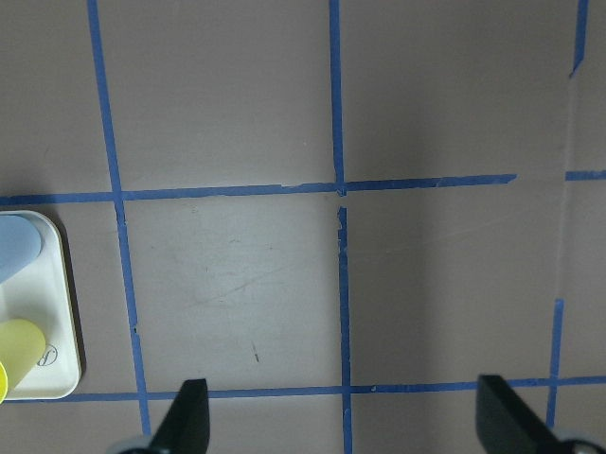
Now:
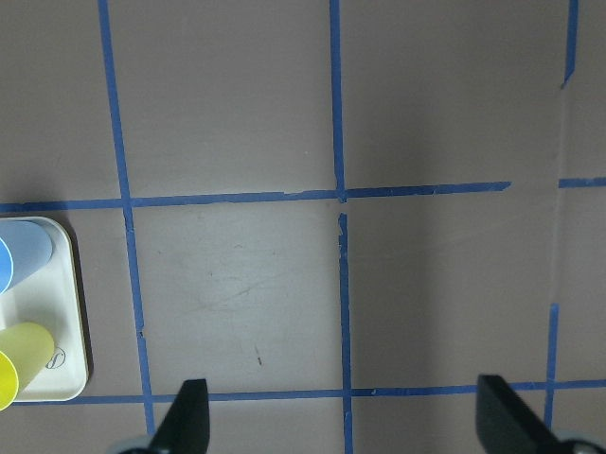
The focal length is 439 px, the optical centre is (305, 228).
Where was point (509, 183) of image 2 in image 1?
[515, 175]
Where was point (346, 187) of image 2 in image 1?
[345, 180]
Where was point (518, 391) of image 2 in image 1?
[520, 389]
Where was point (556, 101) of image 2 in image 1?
[564, 90]
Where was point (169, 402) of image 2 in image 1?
[165, 400]
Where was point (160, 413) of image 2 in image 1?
[158, 412]
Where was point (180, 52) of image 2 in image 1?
[172, 38]
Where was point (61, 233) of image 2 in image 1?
[50, 227]
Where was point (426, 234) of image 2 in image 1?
[428, 228]
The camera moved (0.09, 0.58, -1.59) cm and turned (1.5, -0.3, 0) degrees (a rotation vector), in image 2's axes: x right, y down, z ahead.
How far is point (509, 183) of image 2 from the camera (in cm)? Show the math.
Match in image 1: (515, 175)
Lens distortion: small
Without the rotation = (515, 175) rotated by (-1.5, 0.3, 0) degrees = (517, 187)
Shift in x = 517 − 509 = 8 px, too small to triangulate
Depth ≈ 48.1 cm
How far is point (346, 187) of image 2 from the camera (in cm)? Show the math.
Match in image 1: (345, 180)
Lens distortion: small
Without the rotation = (345, 180) rotated by (-1.5, 0.3, 0) degrees = (347, 192)
Shift in y = 192 − 187 = 5 px, too small to triangulate
Depth ≈ 48.5 cm
